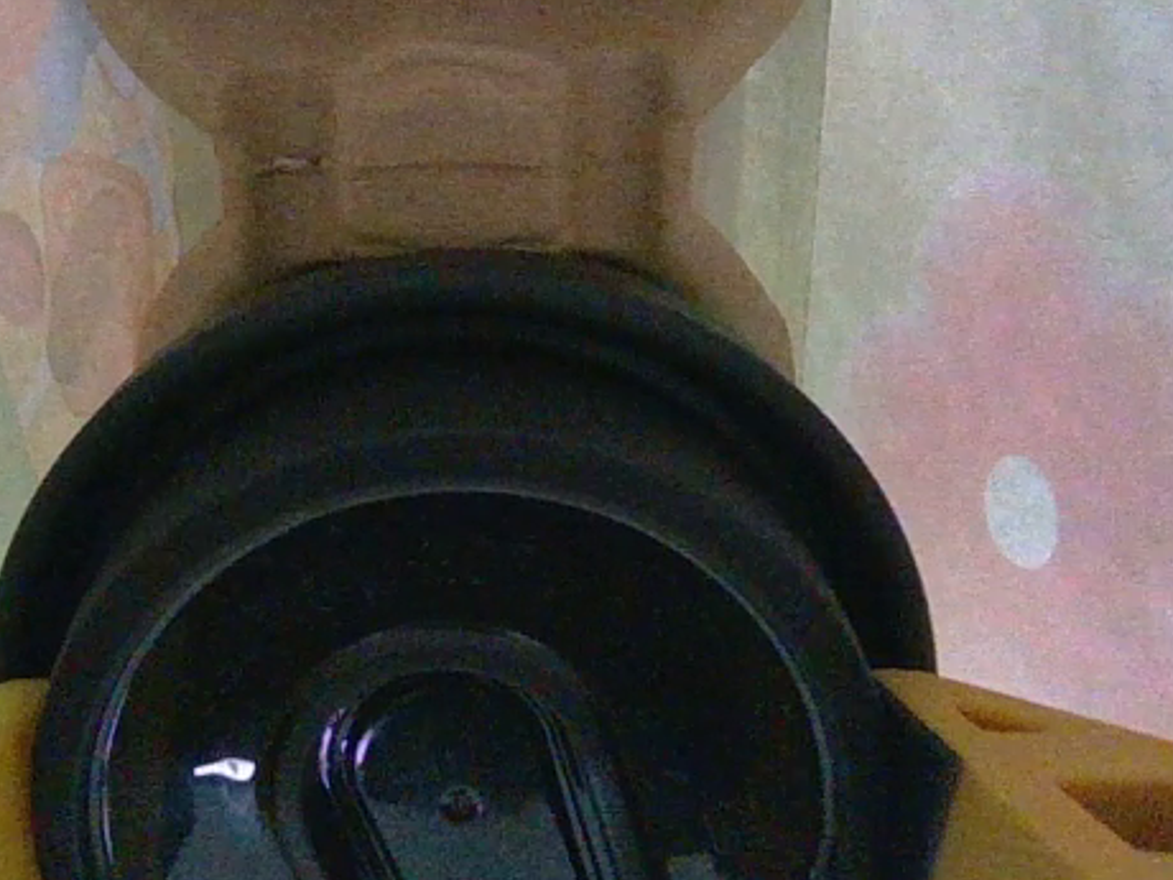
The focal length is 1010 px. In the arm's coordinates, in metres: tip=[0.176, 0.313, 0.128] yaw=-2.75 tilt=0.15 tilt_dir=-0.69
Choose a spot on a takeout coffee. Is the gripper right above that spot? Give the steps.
Takeout coffee: at (460, 608)
Going straight down, the gripper lands at: (463, 733)
Gap right in the image ≈ 0.000 m
Gap up in the image ≈ 0.018 m
Image right, in the arm's axes = (cos(yaw), sin(yaw)) = (cos(-2.75), sin(-2.75)) = (-0.924, -0.382)
Image up, in the arm's axes = (-sin(yaw), cos(yaw)) = (0.382, -0.924)
Move = gap right * image right + gap up * image up = 0.000 * (-0.924, -0.382) + 0.018 * (0.382, -0.924) = (0.007, -0.017) m
Target = tip + move = (0.176, 0.313) + (0.007, -0.017) = (0.183, 0.296) m
Distance to move = sqrt(0.007^2 + (-0.017)^2) = 0.018 m
Lined up (within 0.02 m)? 0.018 < 0.02, so yes
